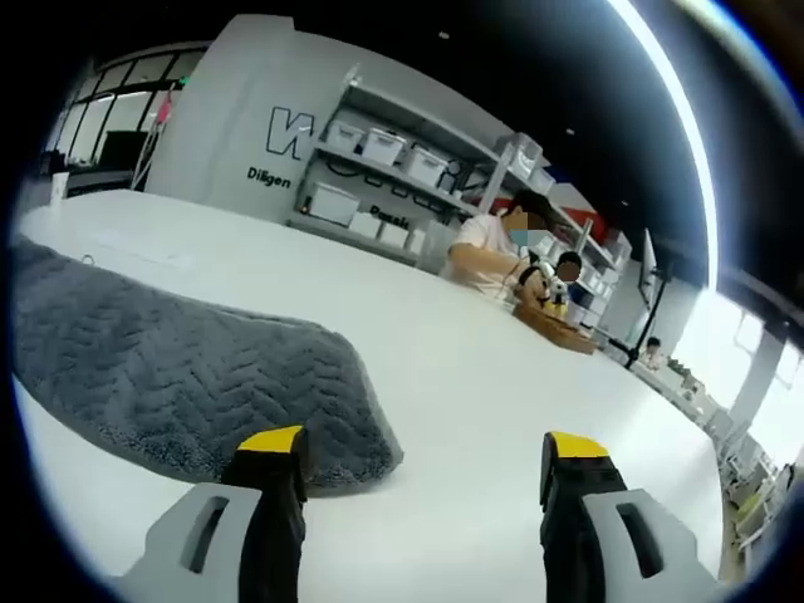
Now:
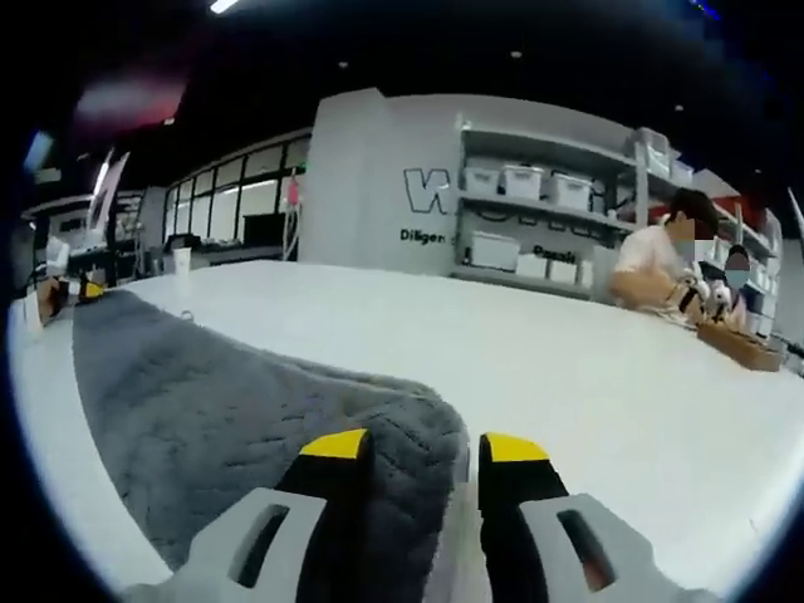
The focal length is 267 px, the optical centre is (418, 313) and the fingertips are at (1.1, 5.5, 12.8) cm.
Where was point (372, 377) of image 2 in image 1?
[281, 318]
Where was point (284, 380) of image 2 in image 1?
[222, 323]
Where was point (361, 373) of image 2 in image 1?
[272, 315]
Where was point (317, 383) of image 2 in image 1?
[248, 325]
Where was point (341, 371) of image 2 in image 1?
[257, 314]
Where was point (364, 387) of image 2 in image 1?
[279, 325]
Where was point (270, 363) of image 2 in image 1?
[204, 309]
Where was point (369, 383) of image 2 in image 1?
[280, 322]
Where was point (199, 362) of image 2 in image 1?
[141, 311]
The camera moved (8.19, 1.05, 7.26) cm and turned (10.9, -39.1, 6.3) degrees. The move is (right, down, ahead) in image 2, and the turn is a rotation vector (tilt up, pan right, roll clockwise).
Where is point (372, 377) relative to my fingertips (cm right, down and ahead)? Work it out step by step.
Same point in image 1: (281, 318)
Lens distortion: too large to triangulate
Depth ≈ 18.4 cm
Right of the camera ≈ -3.2 cm
Down from the camera ≈ 4.6 cm
From the fingertips = (right, down, depth) − fingertips = (-3.2, 4.6, 18.4) − (1.1, 5.5, 12.8) = (-4.3, -0.9, 5.6) cm
Between the fingers? no
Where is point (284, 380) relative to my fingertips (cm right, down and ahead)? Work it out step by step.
Same point in image 1: (222, 323)
Lens distortion: too large to triangulate
Depth ≈ 15.9 cm
Right of the camera ≈ -9.0 cm
Down from the camera ≈ 4.5 cm
From the fingertips = (right, down, depth) − fingertips = (-9.0, 4.5, 15.9) − (1.1, 5.5, 12.8) = (-10.1, -1.0, 3.1) cm
Between the fingers? no
